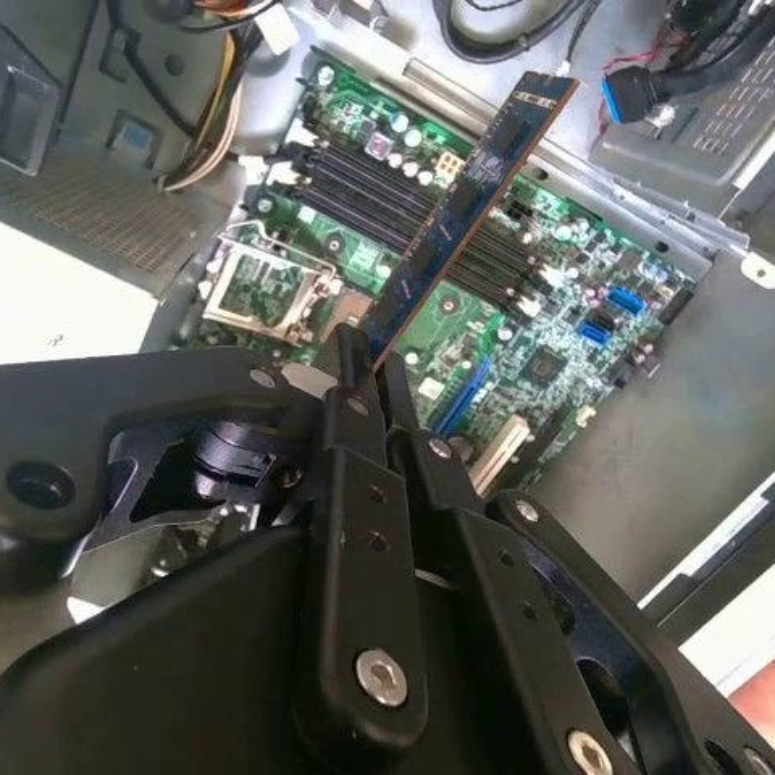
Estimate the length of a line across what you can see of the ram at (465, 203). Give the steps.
True span ≈ 7.3 cm
Endpoints: (366, 347), (553, 76)
Span in pixels = √((553 - 366)² + (347 - 76)²) = 329 px
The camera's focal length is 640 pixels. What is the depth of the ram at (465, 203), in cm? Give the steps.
Distance = focal length · true span / span in pixels = 640 · 7.3 / 329 = 14.2 cm
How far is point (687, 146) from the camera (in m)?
0.253
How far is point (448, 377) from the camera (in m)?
0.393
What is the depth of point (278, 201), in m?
0.346
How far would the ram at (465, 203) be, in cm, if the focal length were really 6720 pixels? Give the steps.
Distance = focal length · true span / span in pixels = 6720 · 7.3 / 329 = 149.1 cm
